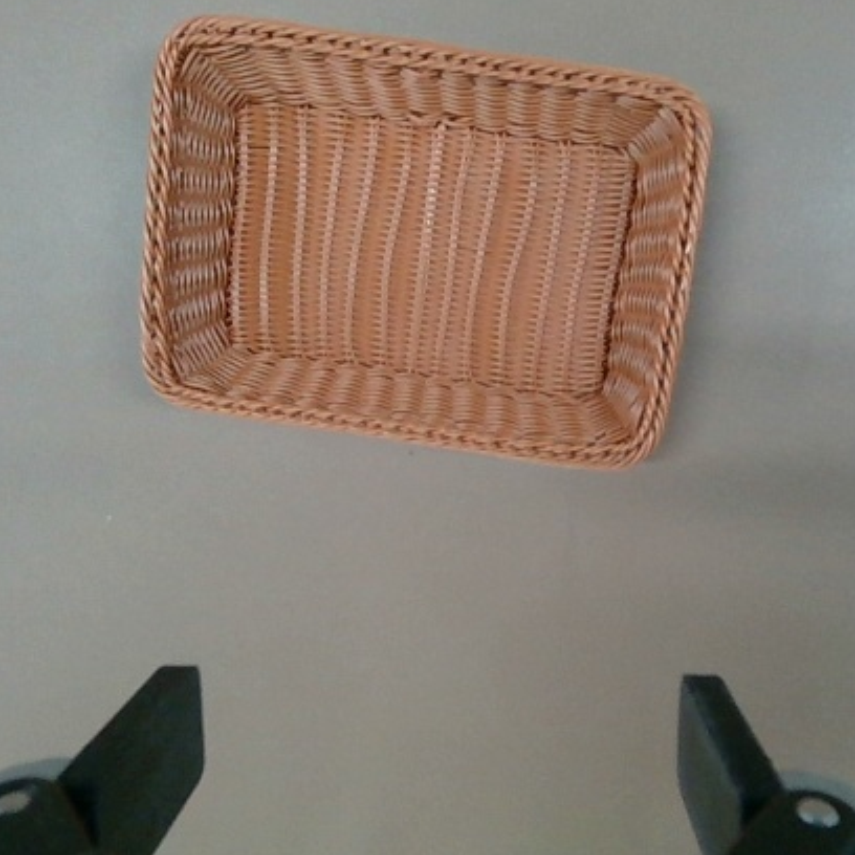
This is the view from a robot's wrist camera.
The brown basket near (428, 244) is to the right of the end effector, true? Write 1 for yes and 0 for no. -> 0
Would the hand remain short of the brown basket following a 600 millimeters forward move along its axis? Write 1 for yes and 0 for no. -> 0
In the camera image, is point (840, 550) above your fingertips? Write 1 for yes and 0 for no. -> 1.
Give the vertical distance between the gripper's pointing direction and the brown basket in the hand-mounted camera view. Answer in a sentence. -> In the wrist view, the vertical jog that puts the tool tip in line with the brown basket is 142 millimeters up.
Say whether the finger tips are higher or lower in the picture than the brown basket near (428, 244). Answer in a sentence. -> In the picture, the finger tips appear lower than the brown basket near (428, 244).
